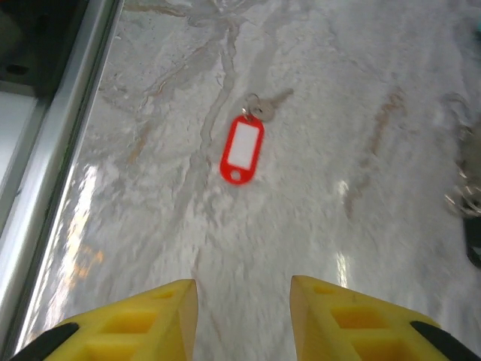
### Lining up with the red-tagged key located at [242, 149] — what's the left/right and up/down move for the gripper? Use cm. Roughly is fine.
0 cm to the left; 1 cm up

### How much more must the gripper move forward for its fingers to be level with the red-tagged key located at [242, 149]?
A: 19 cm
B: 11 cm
B: 11 cm

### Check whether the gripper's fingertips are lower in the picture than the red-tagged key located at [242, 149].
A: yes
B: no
A: yes

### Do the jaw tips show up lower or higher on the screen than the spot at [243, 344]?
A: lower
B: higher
B: higher

